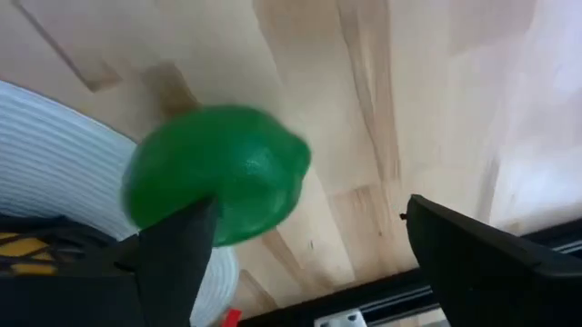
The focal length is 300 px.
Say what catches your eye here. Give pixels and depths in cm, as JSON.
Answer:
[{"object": "green fruit", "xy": [216, 168], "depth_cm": 12.1}]

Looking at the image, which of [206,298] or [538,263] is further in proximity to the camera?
[206,298]

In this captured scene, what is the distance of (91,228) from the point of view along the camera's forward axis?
0.197m

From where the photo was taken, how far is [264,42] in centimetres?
14.2

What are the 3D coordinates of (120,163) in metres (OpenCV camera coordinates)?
(-0.098, 0.000, 0.170)

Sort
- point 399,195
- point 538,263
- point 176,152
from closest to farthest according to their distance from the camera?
point 538,263 → point 176,152 → point 399,195

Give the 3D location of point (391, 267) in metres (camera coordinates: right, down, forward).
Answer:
(0.102, 0.105, 0.298)

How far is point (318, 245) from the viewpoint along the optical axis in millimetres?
255

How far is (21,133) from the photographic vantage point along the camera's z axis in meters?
0.152

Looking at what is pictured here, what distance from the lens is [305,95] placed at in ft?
0.536

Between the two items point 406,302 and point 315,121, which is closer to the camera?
point 315,121

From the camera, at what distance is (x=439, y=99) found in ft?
0.580

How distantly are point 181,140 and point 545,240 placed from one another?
13.31 inches

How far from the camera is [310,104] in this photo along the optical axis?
0.549 feet

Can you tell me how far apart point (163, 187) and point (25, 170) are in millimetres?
106

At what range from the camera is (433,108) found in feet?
0.591

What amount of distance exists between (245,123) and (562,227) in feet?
1.088

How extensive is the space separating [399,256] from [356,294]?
0.214ft
